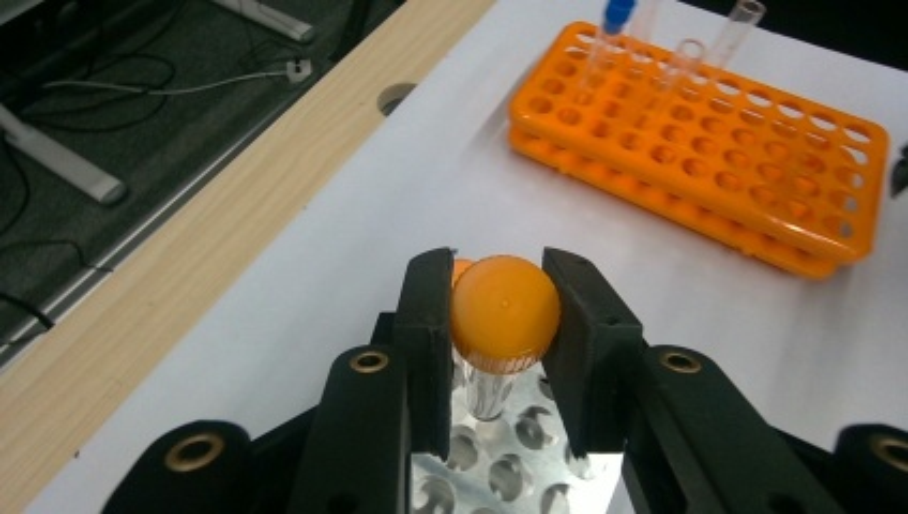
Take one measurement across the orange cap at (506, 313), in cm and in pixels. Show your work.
Real size: about 2.3 cm
Opposite edges: (506, 255), (506, 373)
Size in the image = 373 - 255 = 118 px
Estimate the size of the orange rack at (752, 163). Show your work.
Real size: about 24.1 cm
Opposite edges: (522, 85), (876, 213)
Size in the image = sqrt((876 - 522)^2 + (213 - 85)^2) = 376 px
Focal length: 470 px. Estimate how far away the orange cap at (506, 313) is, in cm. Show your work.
Depth = focal length * real size / size in the image = 470 * 2.3 / 118 = 9.2 cm
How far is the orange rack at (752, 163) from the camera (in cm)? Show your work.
Depth = focal length * real size / size in the image = 470 * 24.1 / 376 = 30.1 cm
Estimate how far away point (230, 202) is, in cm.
37.1
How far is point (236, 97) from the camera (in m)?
1.331
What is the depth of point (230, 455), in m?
0.056
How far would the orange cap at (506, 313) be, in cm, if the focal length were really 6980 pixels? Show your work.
Depth = focal length * real size / size in the image = 6980 * 2.3 / 118 = 136.1 cm
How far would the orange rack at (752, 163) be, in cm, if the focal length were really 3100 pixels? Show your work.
Depth = focal length * real size / size in the image = 3100 * 24.1 / 376 = 198.7 cm
